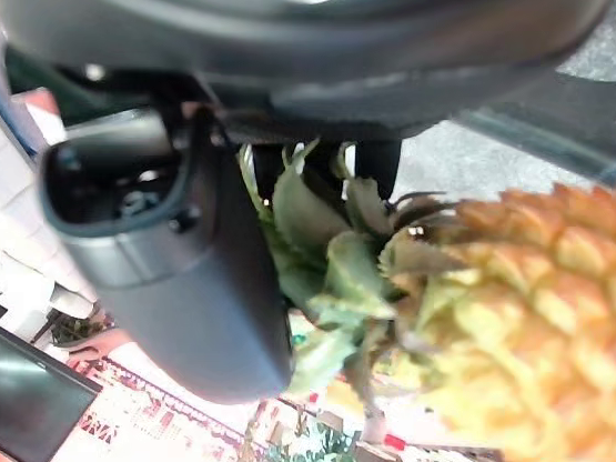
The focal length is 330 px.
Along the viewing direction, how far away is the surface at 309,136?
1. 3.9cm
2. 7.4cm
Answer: 2
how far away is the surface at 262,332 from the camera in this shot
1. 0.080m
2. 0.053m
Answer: 1
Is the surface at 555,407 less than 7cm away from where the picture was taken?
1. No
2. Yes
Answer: 1
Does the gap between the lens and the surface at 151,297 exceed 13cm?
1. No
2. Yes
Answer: 1
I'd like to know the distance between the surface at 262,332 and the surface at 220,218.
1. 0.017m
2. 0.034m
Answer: 2
